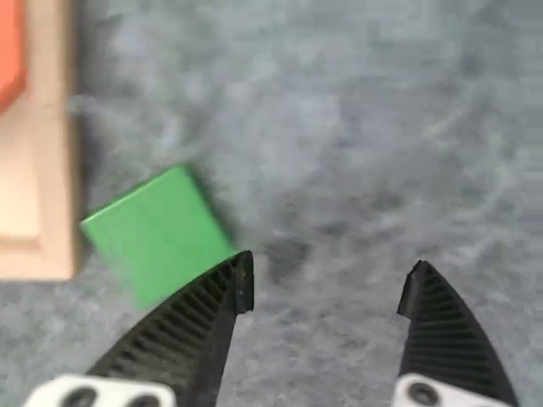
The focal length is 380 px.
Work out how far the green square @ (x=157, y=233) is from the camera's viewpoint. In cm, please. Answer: Around 12.4 centimeters.
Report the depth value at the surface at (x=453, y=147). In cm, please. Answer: Depth: 13.5 centimeters.
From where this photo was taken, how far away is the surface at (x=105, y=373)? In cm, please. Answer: Its depth is about 7.6 centimeters.
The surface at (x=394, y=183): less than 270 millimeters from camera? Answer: Yes.
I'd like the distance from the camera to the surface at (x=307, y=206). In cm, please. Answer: Close to 13.5 centimeters.
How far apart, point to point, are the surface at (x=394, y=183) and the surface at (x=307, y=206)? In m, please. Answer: 0.032 meters or so.
